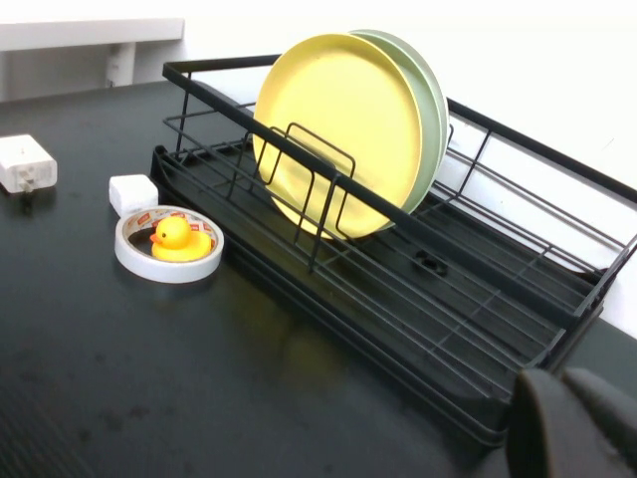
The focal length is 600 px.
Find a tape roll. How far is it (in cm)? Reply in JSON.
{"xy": [142, 264], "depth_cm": 49.6}
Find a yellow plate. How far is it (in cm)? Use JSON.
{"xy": [334, 85], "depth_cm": 58.0}
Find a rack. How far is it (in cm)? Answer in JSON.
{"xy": [459, 298], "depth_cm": 57.6}
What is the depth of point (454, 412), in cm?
45.6
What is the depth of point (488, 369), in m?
0.496
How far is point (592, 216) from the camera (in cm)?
66.2
